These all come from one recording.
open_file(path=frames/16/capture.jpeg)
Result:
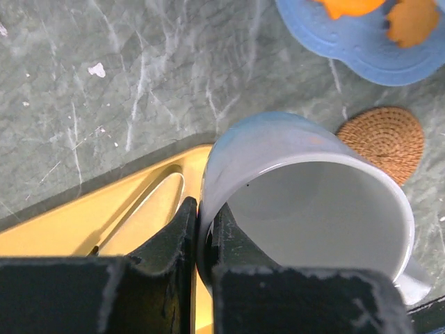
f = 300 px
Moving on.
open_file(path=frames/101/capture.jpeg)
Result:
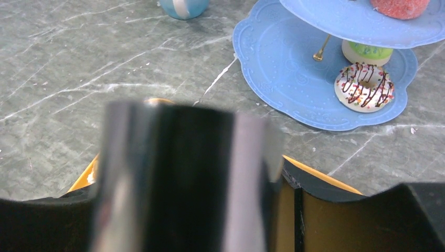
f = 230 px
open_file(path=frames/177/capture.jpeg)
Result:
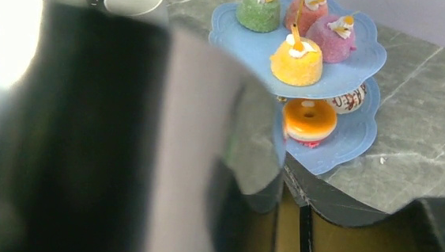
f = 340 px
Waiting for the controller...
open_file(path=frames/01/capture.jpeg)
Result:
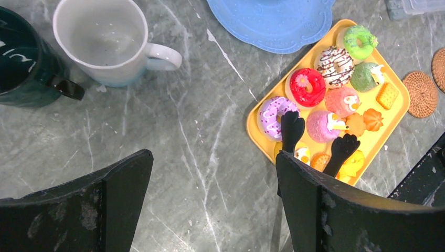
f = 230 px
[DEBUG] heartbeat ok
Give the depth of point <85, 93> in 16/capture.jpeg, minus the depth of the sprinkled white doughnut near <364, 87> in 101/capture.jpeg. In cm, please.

-4.7

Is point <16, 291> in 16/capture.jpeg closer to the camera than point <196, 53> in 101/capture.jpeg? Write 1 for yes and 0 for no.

1

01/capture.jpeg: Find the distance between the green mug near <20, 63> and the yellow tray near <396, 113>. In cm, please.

61.5

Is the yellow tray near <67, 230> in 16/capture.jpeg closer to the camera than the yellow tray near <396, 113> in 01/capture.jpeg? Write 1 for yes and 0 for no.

1

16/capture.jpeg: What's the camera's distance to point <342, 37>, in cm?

24.2

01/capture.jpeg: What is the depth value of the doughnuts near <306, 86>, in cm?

37.5

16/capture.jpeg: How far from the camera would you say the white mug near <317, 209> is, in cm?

17.6

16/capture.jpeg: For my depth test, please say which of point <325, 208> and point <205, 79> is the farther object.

point <205, 79>

